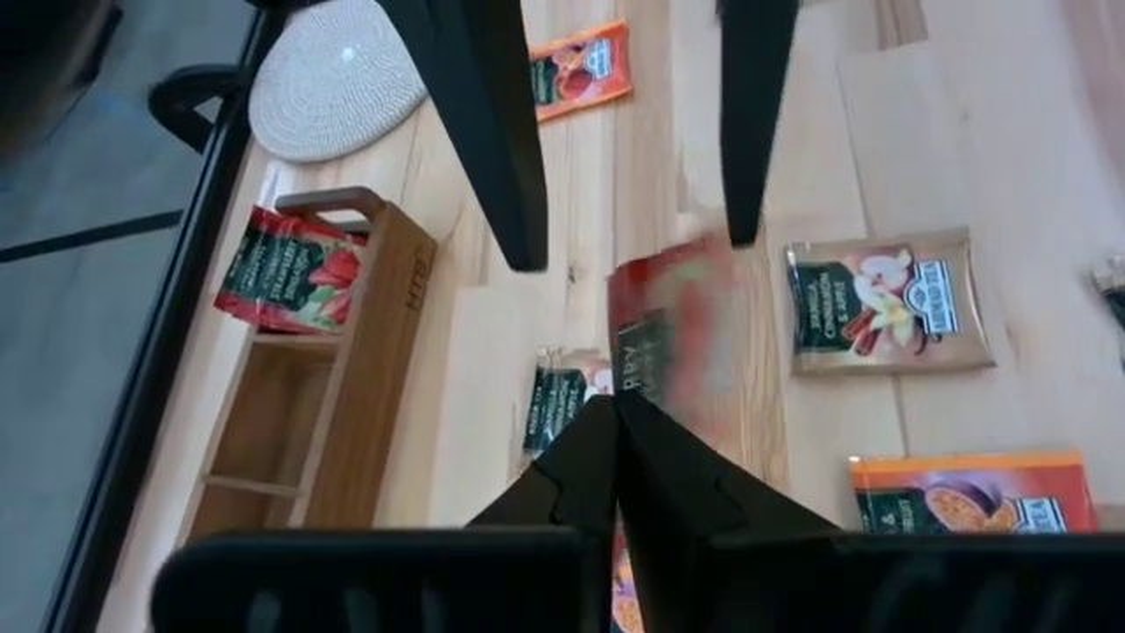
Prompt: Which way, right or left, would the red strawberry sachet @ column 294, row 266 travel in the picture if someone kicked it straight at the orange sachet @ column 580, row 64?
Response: right

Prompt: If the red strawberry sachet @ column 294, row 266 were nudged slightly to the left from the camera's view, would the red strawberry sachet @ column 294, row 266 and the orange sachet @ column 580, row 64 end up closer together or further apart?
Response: further apart

